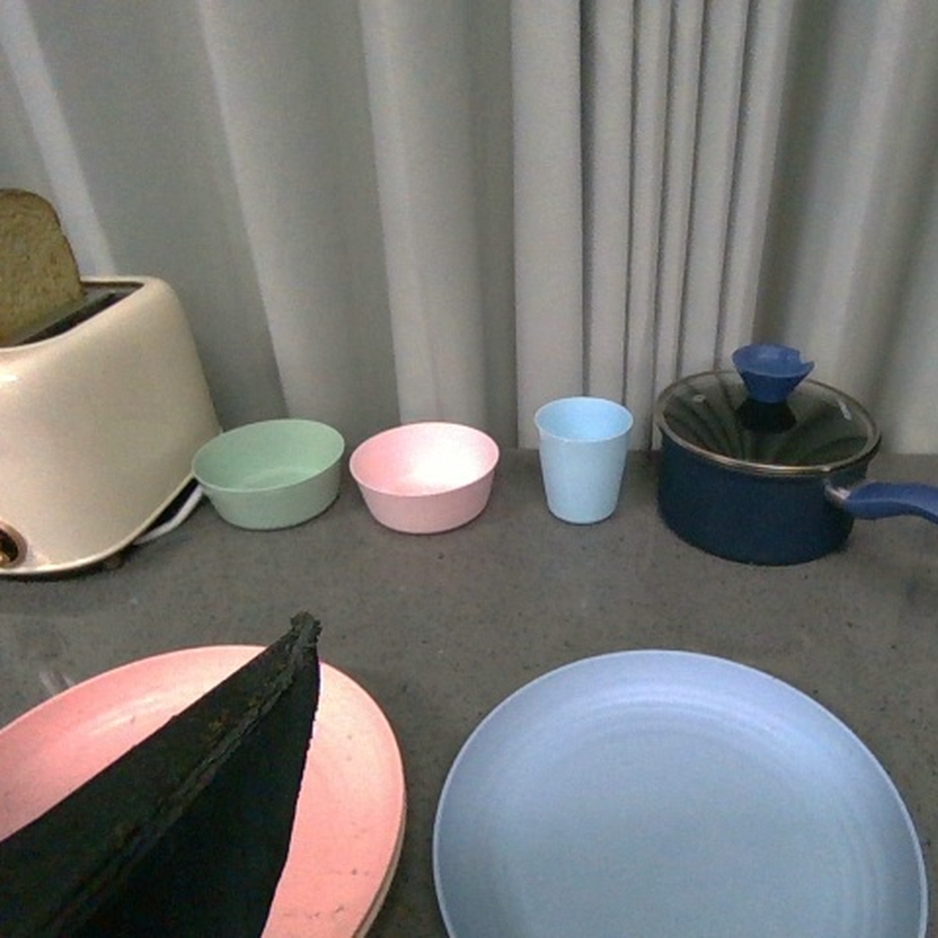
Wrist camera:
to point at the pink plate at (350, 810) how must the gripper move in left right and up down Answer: Correction is 11 cm left and 25 cm down.
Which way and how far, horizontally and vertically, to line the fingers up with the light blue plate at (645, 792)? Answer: It needs 3 cm right and 27 cm down.
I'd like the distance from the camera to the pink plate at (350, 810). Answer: I'd say 37 cm.
